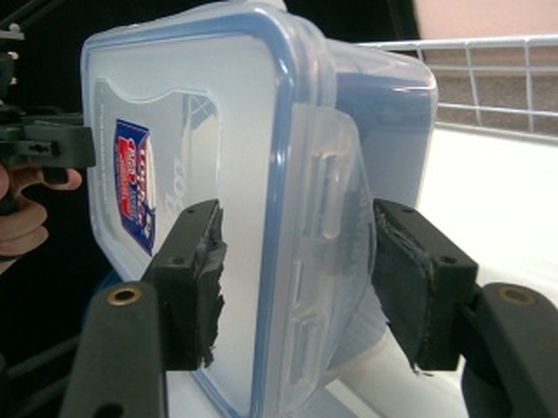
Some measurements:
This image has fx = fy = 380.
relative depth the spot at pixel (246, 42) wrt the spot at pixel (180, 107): -0.051 m
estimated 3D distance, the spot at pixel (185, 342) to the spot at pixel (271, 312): 0.027 m
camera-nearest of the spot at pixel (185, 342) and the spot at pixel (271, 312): The spot at pixel (185, 342)
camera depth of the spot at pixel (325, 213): 0.093 m
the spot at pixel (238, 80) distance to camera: 0.099 m
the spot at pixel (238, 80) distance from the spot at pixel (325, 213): 0.042 m
